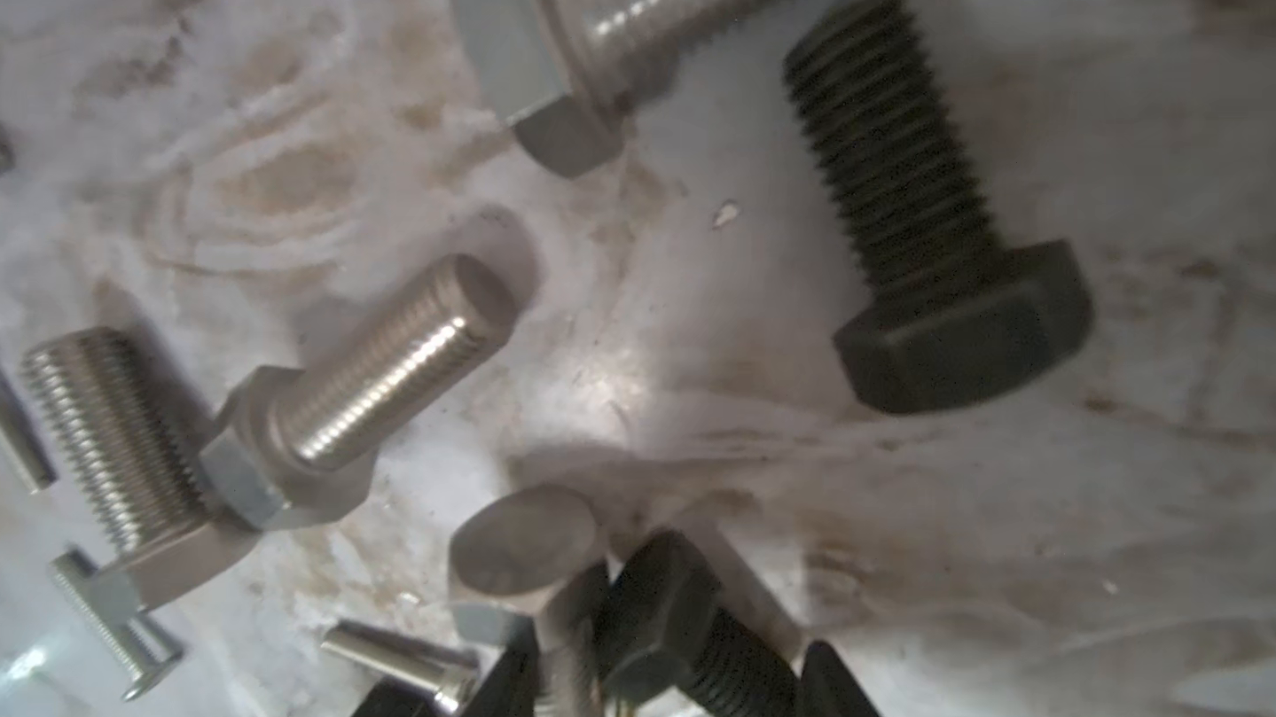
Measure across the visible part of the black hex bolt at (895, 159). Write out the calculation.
Real span ≈ 4.1 cm
Edges: (834, 11), (993, 396)
Apparent span = √((993 − 834)² + (396 − 11)²) = 417 px
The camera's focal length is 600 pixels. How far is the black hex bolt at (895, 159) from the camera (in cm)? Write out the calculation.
Depth = focal length × real span / apparent span = 600 × 4.1 / 417 = 5.9 cm
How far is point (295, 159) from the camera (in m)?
0.098
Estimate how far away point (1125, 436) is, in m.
0.081
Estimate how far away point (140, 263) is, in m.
0.113
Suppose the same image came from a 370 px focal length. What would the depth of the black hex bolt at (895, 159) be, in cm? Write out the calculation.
Depth = focal length × real span / apparent span = 370 × 4.1 / 417 = 3.6 cm
